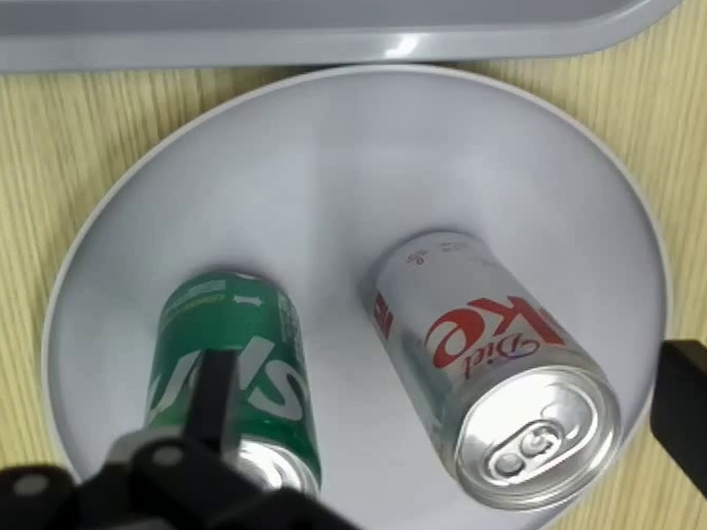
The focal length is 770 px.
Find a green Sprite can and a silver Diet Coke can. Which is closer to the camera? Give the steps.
Green Sprite can: at (227, 311), depth: about 27.5 cm
Silver Diet Coke can: at (509, 388), depth: about 22.2 cm
Compare the depths: 22.2 < 27.5
Closer: silver Diet Coke can
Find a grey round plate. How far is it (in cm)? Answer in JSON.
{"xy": [363, 156], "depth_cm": 29.4}
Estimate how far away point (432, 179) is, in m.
0.301
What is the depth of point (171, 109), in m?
0.279
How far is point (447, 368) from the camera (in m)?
0.239
